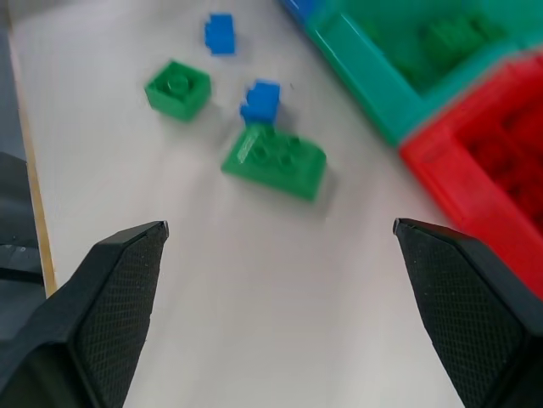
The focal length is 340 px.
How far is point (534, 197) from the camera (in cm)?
18.0
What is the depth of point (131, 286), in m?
0.076
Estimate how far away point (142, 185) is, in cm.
21.1
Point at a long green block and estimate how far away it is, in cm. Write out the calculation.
Position in the image: (275, 159)
Opposite edges: (234, 144), (322, 174)
Span in pixels = √((322 − 234)² + (174 − 144)²) = 93 px
Physical span ≈ 5.9 cm
Distance from the camera = focal length × physical span ÷ span in pixels = 340 × 5.9 ÷ 93 = 21.6 cm
